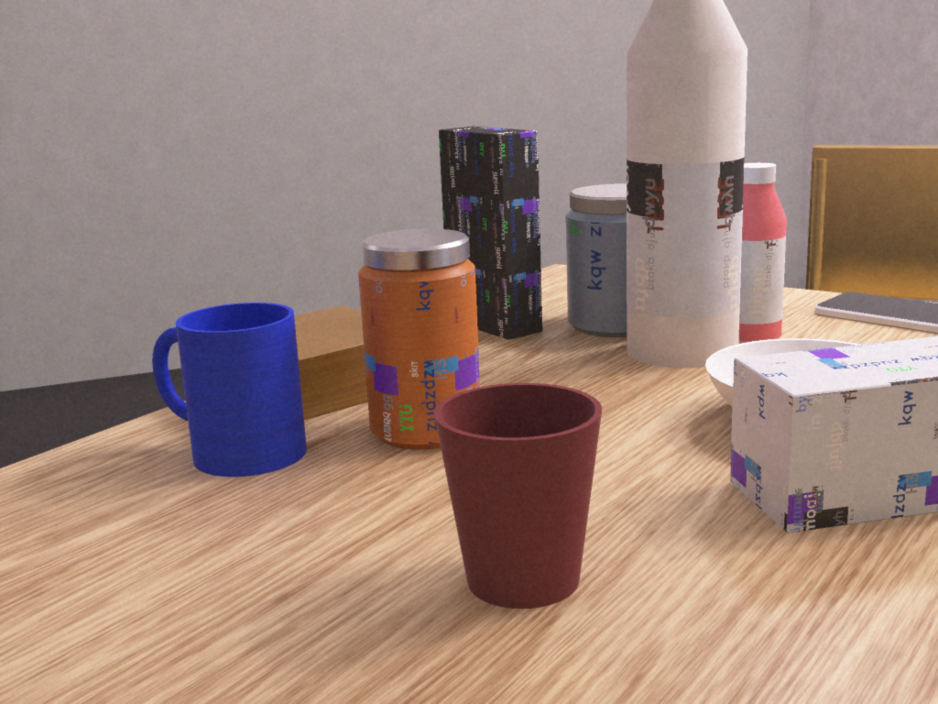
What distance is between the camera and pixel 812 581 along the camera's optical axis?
49.8 centimetres

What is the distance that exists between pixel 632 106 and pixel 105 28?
319.0 cm

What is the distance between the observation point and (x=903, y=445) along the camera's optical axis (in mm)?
544

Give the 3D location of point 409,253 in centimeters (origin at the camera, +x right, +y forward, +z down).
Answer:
(-3.6, 63.8, -5.9)

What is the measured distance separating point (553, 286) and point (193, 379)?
0.527 meters

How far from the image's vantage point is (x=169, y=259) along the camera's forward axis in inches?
149.81

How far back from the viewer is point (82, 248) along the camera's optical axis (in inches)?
145.82

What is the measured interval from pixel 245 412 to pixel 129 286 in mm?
3338

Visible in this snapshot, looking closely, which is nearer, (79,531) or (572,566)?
(572,566)

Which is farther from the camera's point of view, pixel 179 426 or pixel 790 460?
pixel 179 426

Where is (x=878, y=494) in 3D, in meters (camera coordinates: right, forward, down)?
(0.211, 0.549, 0.074)

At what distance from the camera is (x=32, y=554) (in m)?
0.560

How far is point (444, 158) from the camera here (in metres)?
0.933

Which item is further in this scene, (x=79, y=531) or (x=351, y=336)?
(x=351, y=336)

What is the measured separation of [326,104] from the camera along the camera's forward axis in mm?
3834

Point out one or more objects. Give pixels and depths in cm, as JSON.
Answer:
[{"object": "mug", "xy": [236, 387], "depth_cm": 63.2}, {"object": "cup", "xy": [520, 487], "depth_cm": 45.9}]

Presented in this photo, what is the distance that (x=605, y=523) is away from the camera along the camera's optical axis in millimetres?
565

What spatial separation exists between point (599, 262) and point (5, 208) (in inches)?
126.44
